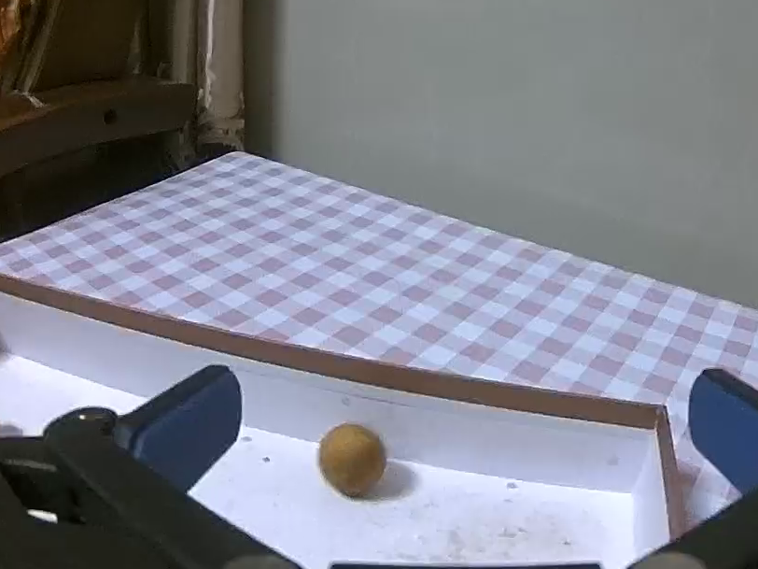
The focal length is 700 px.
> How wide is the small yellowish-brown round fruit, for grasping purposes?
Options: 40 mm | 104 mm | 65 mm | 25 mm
25 mm
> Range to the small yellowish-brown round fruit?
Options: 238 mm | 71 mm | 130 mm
238 mm
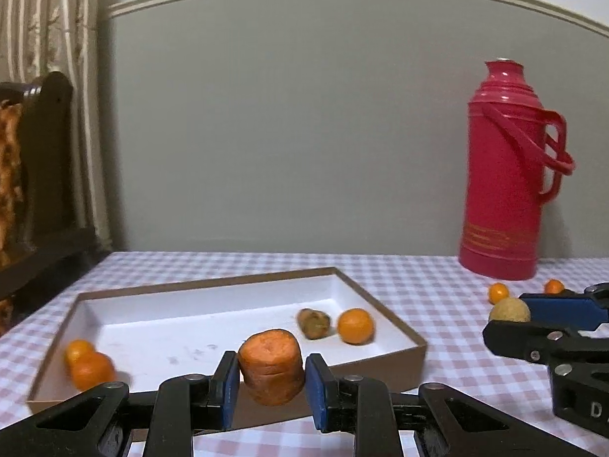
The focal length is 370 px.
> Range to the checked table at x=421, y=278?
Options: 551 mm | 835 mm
551 mm
